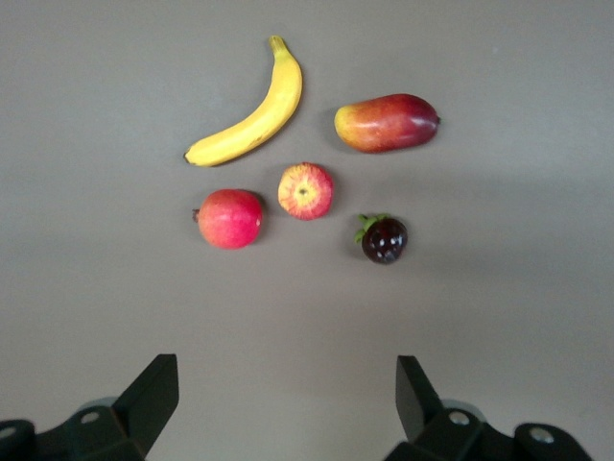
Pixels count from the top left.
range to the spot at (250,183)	0.505 m
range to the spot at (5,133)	0.507 m
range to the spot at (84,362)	0.577 m
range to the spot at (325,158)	0.492 m
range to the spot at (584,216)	0.486 m
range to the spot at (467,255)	0.506 m
